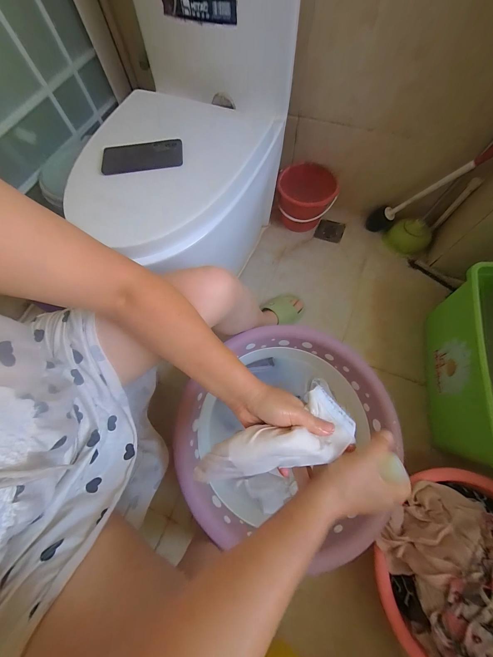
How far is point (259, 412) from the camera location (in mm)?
284

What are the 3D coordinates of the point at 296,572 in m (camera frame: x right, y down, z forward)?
(0.045, 0.221, 0.217)

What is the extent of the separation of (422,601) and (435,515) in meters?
0.145

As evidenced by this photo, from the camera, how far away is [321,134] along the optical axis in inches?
31.91

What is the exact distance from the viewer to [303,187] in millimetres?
831

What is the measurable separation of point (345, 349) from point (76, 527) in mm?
568

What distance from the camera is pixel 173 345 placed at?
0.947 feet

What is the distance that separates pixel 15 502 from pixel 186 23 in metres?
0.873

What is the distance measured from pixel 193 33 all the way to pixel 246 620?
3.179 ft

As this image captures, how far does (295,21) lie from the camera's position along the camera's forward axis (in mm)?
575

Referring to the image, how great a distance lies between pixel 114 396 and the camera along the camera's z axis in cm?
40.0

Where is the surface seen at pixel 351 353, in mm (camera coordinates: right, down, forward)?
(250, 59, 573)

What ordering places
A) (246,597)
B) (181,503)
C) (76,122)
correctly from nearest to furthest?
1. (246,597)
2. (181,503)
3. (76,122)

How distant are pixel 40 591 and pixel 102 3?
4.348 feet

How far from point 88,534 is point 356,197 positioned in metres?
1.189

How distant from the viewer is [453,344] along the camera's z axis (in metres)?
0.635

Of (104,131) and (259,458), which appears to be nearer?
(259,458)

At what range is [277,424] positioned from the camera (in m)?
0.285

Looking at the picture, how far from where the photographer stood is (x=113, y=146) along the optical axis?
517 mm

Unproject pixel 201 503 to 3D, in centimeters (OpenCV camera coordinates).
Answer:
(-9.5, 37.5, 51.2)

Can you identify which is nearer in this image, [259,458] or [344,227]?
[259,458]

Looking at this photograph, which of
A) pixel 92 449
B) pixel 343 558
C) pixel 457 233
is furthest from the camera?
pixel 457 233

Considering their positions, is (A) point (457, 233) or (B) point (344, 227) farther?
(B) point (344, 227)
